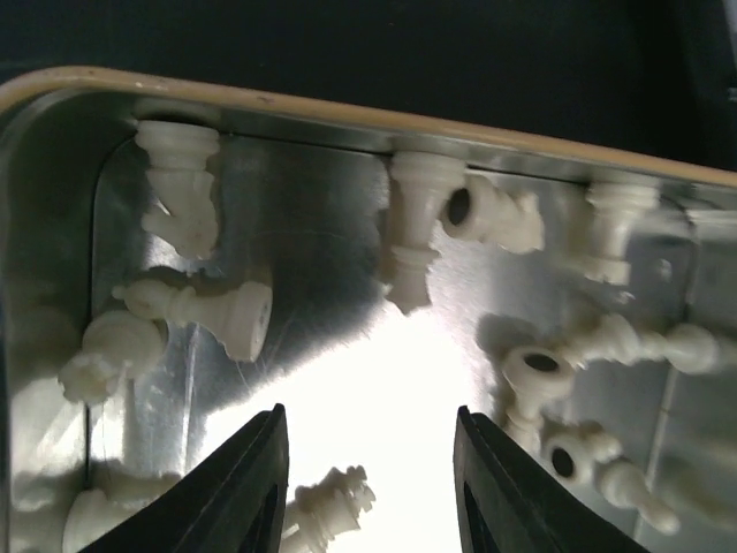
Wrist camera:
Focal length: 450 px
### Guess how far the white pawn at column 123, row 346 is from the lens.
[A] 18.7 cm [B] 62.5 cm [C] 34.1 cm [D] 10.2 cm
D

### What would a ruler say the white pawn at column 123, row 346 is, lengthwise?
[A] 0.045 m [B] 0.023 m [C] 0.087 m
B

